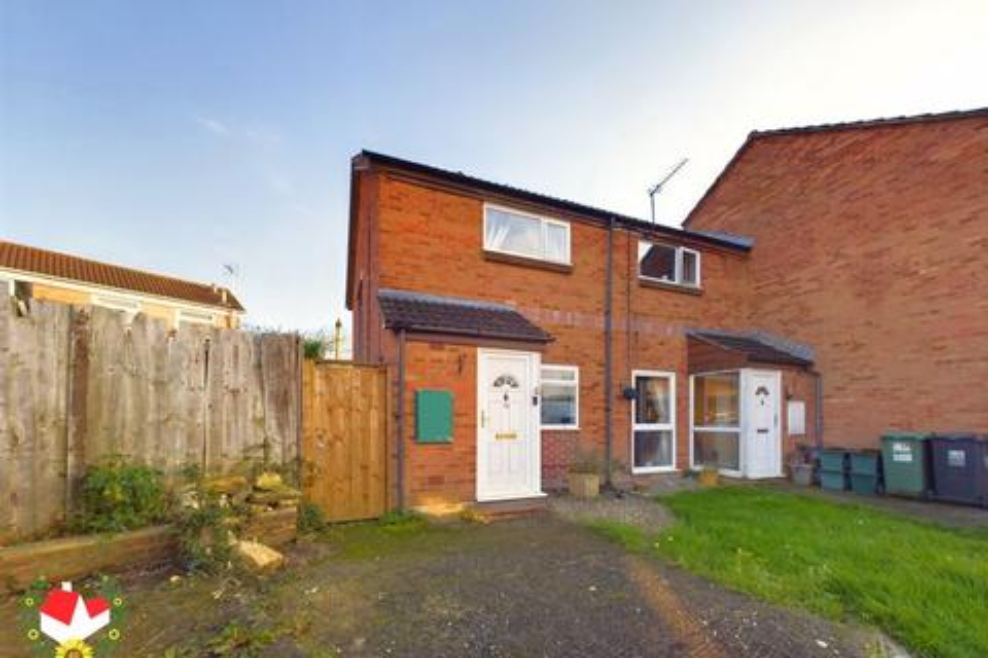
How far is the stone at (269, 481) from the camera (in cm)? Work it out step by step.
Endpoints: (254, 481), (284, 482)
True size ≈ 33.1 cm
Apparent size = √((284 − 254)² + (482 − 481)²) = 30 px
Focal length ≈ 510 px
Distance = focal length × true size ÷ apparent size = 510 × 33.1 ÷ 30 = 562.7 cm
